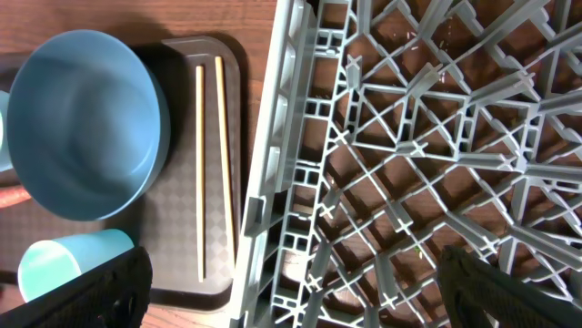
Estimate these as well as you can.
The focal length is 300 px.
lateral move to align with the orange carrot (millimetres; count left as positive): 349
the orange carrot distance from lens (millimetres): 371
